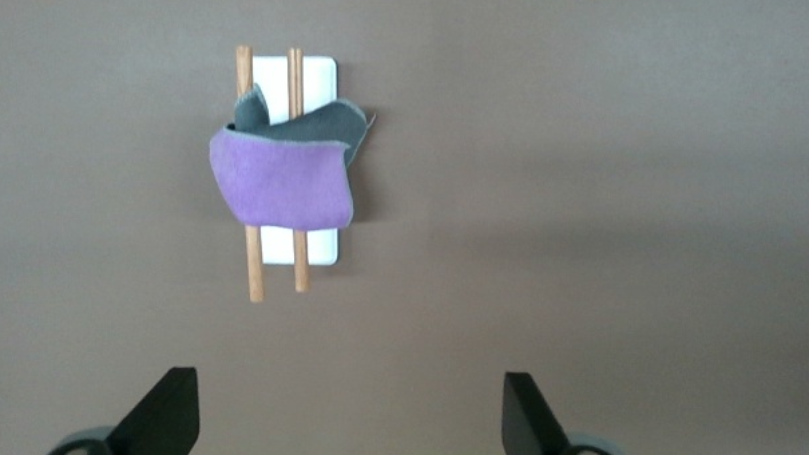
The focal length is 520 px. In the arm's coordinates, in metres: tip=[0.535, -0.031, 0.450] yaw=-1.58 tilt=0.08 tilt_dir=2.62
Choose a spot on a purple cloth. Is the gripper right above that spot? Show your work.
Purple cloth: pixel (290, 185)
Going straight down, the gripper lands at: (391, 198)
Offset right in the image ≈ -0.090 m
Offset up in the image ≈ 0.031 m
Image right, in the arm's axes = (cos(yaw), sin(yaw)) = (cos(-1.58), sin(-1.58)) = (-0.009, -1.000)
Image up, in the arm's axes = (-sin(yaw), cos(yaw)) = (1.000, -0.009)
Move = offset right × image right + offset up × image up = -0.090 × (-0.009, -1.000) + 0.031 × (1.000, -0.009) = (0.032, 0.090) m
Target = tip + move = (0.535, -0.031) + (0.032, 0.090) = (0.567, 0.059) m
Distance to move = √(0.032² + 0.090²) = 0.096 m
Lined up (within 0.02 m)? 0.096 ≥ 0.02, so no
